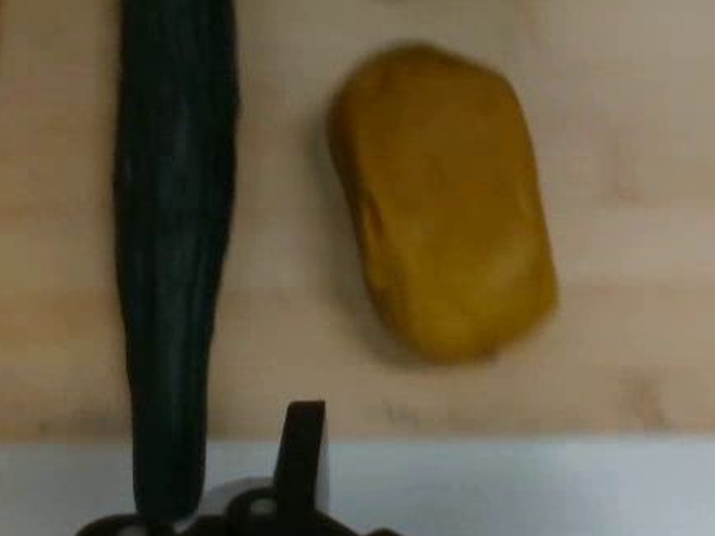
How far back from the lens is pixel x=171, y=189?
10.7 inches
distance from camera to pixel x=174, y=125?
10.7 inches
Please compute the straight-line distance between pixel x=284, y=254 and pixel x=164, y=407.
2.4 inches
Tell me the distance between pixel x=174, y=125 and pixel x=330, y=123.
1.8 inches
